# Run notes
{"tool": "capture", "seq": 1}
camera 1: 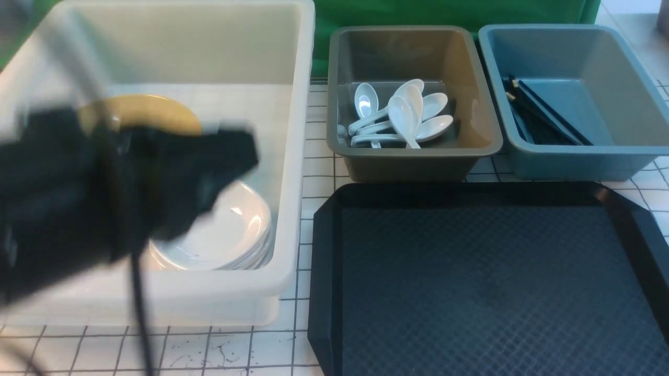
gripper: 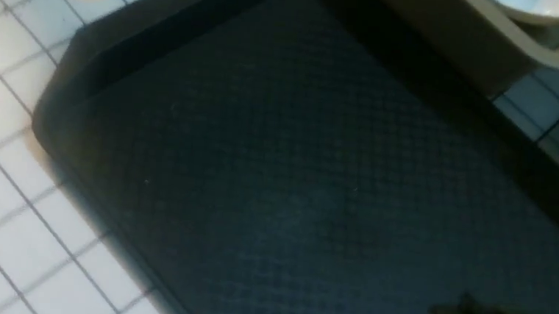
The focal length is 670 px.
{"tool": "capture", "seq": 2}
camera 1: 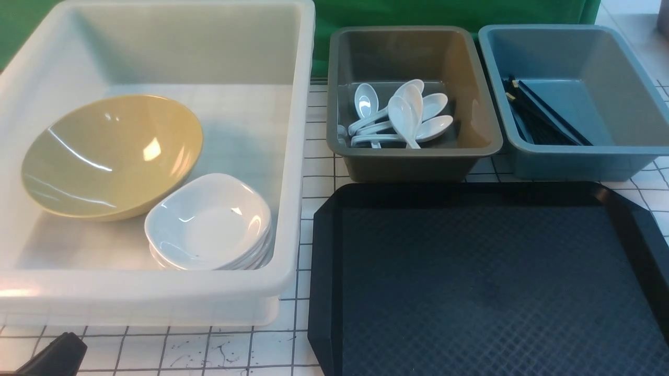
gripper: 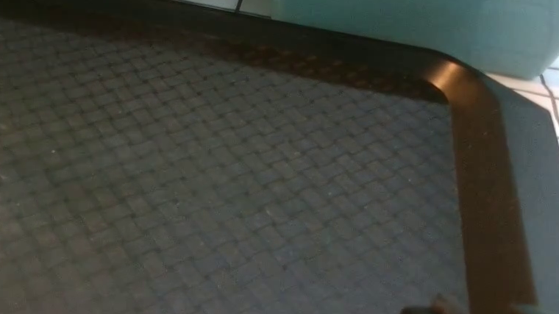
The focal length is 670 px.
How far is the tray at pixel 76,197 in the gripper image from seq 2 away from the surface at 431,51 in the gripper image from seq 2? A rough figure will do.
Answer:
21 cm.
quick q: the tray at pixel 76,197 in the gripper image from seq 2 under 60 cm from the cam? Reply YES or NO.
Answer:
YES.
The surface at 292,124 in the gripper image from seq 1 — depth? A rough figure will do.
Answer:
49 cm.
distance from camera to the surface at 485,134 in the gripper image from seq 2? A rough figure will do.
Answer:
32 cm.
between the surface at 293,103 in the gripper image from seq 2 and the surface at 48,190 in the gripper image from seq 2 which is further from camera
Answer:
The surface at 293,103 in the gripper image from seq 2.
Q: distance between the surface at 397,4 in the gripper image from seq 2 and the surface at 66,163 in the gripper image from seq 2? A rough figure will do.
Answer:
20 cm.
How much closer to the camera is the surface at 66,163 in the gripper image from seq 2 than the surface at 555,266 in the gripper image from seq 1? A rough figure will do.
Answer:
21 cm.
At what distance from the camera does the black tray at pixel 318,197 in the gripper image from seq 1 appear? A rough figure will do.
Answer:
47 cm.
